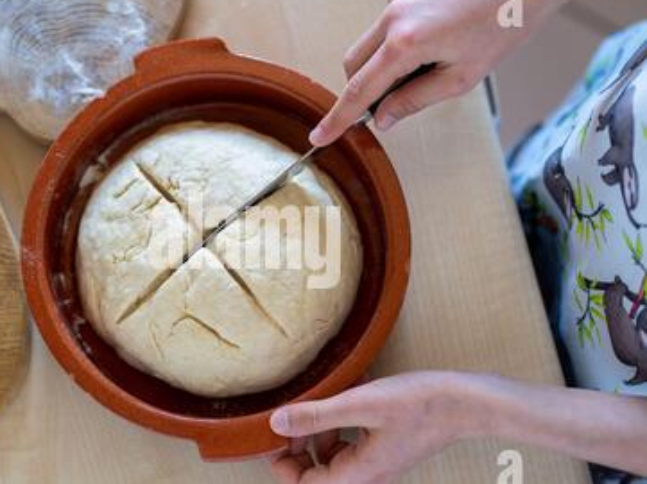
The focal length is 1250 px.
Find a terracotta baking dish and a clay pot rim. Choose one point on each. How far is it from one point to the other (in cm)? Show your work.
Terracotta baking dish: pixel (262, 112), depth ≈ 89.6 cm
Clay pot rim: pixel (43, 278), depth ≈ 83.6 cm
Difference in the image plane ≈ 18.9 cm
Depth difference = 89.6 - 83.6 = 6.0 cm
Distance = sqrt(difference in the image plane^2 + depth difference^2) = sqrt(18.9^2 + 6.0^2) = 19.8 cm
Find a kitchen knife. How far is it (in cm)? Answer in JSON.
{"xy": [300, 165], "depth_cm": 86.6}
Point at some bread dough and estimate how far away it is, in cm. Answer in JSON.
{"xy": [214, 287], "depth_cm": 84.1}
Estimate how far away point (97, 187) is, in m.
0.894
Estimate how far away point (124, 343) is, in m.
0.869
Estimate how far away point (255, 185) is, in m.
0.857
